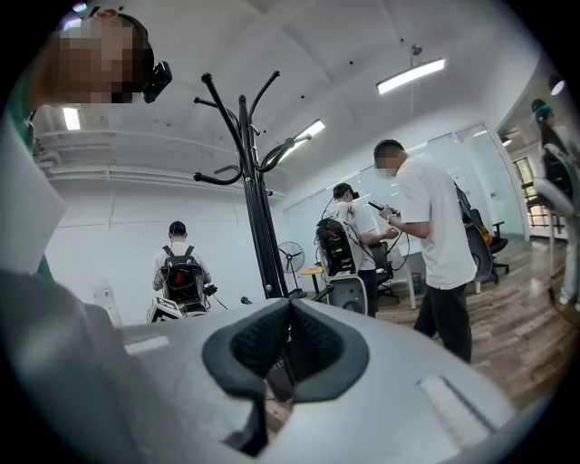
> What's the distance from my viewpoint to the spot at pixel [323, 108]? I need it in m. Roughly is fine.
2.2 m.
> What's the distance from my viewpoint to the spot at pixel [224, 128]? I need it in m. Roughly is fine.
2.3 m.
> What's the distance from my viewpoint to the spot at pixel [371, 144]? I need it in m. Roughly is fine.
2.4 m.
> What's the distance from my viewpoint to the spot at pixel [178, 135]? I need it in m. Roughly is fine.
1.9 m.
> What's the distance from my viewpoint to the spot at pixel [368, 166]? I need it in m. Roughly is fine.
2.5 m.
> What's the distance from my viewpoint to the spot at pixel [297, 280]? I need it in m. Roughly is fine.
3.5 m.
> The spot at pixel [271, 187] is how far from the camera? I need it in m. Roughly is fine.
3.8 m.
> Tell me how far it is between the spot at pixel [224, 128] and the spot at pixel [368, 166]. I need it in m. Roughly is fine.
3.1 m.
